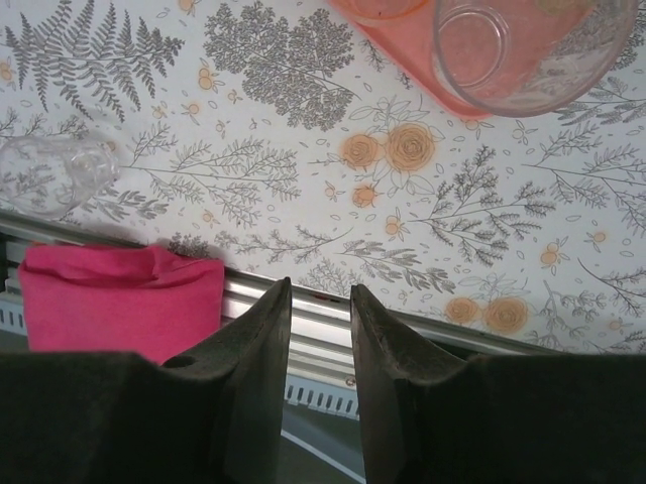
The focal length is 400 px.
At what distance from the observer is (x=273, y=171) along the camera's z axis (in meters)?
0.349

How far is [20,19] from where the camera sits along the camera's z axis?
33.1 centimetres

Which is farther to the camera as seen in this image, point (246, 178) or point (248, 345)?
point (246, 178)

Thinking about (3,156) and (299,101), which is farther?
(3,156)

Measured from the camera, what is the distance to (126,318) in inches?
13.93

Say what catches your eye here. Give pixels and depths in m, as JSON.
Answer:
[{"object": "flat salmon-pink rectangular tray", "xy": [419, 61], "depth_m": 0.302}]

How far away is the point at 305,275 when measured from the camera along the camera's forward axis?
1.242ft

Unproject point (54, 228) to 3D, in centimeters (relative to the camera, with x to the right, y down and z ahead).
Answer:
(-27.0, -1.2, 39.2)

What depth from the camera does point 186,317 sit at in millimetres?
359

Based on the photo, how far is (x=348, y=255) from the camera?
366 mm

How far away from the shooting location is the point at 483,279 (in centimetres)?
35.9

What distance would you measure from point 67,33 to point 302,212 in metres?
0.248

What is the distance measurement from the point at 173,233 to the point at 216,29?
18.4 centimetres

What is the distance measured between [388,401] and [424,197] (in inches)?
11.64

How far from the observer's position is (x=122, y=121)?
0.349 meters

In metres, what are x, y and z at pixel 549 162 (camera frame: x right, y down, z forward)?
(0.182, -0.063, 0.320)

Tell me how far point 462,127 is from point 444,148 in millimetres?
21

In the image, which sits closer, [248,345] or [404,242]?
[248,345]
